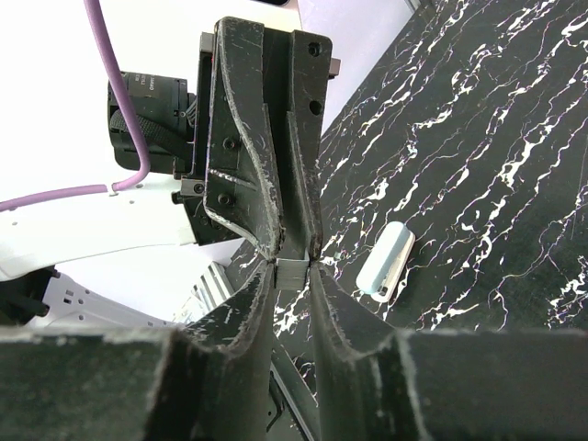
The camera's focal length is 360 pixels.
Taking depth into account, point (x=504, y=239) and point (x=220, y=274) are five hundred sixty-nine millimetres apart.
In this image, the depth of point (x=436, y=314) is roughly four hundred twenty-seven millimetres.
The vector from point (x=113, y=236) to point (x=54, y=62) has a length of four hundred twenty-seven millimetres.
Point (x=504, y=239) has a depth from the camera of four hundred twelve millimetres.
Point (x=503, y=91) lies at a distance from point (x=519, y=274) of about two hundred seventy-three millimetres.
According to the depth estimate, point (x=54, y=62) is five hundred fifty-nine millimetres from the camera.
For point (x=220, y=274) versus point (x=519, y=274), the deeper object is point (x=220, y=274).
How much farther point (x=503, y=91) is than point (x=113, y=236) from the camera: one hundred ninety-four millimetres.
